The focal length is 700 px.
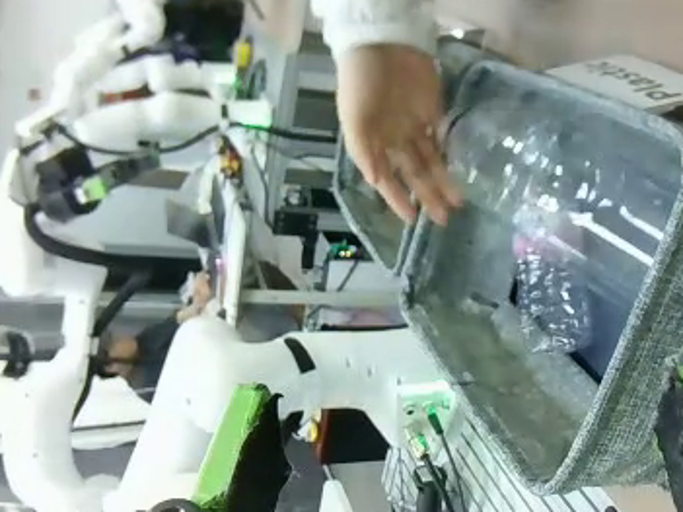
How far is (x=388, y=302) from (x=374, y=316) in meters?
0.076

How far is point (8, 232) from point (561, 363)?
75.1cm

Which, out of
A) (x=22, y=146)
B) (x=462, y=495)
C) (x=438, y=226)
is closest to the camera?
(x=438, y=226)

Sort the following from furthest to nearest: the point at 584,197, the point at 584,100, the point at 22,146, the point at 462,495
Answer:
the point at 462,495 → the point at 22,146 → the point at 584,197 → the point at 584,100

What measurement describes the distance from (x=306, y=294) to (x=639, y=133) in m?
2.211

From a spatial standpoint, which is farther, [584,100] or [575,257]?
[575,257]

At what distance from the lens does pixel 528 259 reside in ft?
1.829

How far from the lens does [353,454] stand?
2456mm

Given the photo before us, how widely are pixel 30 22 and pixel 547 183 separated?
4.629 m

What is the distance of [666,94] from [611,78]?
0.046 metres

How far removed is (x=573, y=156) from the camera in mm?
531

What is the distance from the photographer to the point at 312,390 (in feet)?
3.190

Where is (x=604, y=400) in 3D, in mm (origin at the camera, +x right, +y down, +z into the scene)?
(131, 74, 337)

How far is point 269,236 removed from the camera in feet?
9.502

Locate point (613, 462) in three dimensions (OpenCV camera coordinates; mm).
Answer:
(145, 114, 356)

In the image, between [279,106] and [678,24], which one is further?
[279,106]

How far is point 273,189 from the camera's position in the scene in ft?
7.853

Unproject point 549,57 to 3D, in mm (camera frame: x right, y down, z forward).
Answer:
(177, -172, 579)

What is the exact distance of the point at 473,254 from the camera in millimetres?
609

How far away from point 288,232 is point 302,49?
0.669m

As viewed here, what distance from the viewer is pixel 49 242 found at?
0.916m

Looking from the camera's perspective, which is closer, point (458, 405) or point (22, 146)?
point (22, 146)

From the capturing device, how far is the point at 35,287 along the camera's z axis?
3.126ft
